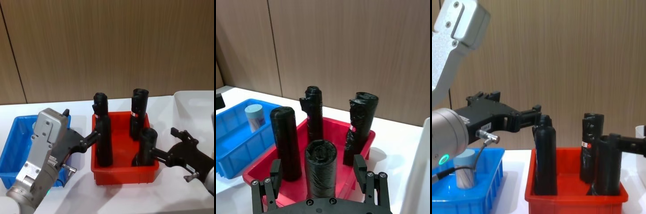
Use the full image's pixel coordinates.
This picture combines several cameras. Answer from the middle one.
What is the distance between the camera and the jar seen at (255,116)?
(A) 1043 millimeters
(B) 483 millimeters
B
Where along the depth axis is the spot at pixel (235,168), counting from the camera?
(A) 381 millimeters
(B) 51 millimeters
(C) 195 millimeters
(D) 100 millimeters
A
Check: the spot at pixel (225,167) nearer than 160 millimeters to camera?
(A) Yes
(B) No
B
